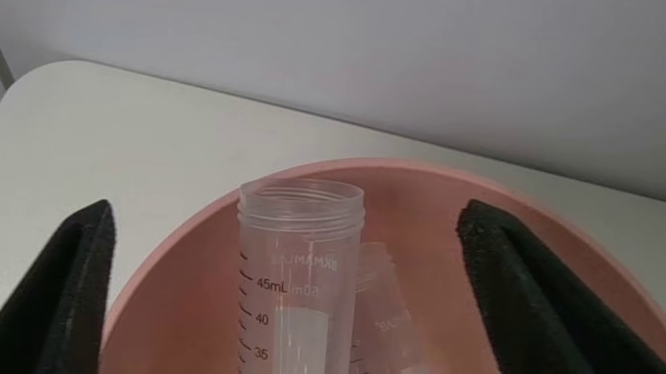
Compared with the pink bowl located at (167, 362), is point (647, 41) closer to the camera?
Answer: no
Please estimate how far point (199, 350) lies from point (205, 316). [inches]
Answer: 0.5 inches
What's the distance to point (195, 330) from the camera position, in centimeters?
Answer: 18.0 centimeters
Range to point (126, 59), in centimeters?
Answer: 26.4 centimeters
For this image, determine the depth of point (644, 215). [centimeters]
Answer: 27.5 centimeters
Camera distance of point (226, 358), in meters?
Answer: 0.195 meters
